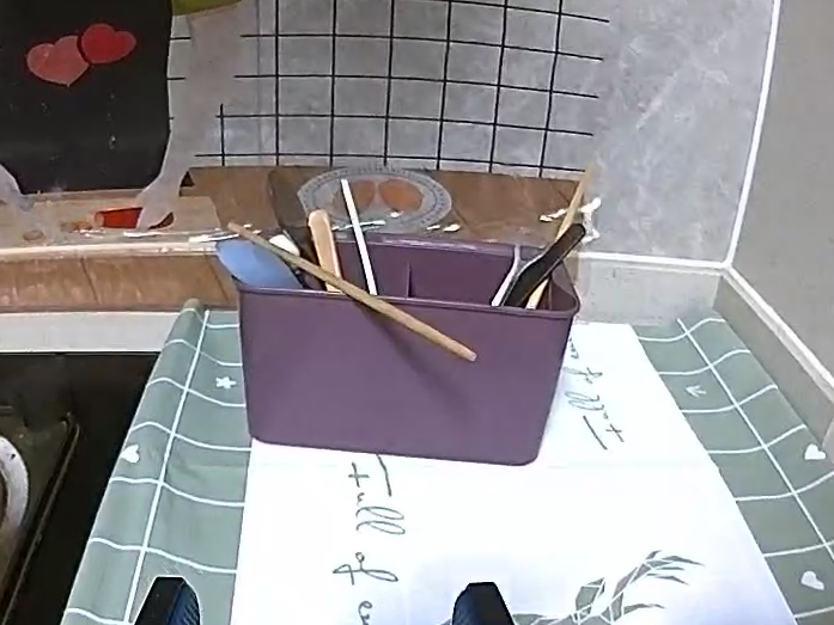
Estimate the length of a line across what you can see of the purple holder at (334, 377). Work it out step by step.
True size ≈ 17.9 cm
Edge pixels: (240, 333), (562, 359)
Size in the image = √((562 - 240)² + (359 - 333)²) = 323 px
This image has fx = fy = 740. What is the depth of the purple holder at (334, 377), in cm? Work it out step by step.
Distance from the camera = focal length · true size / size in the image = 740 · 17.9 / 323 = 41.0 cm
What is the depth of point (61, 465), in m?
0.416
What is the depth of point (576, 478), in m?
0.425
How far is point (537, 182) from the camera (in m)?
0.534
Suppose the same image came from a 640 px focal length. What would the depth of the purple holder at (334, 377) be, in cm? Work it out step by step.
Distance from the camera = focal length · true size / size in the image = 640 · 17.9 / 323 = 35.5 cm
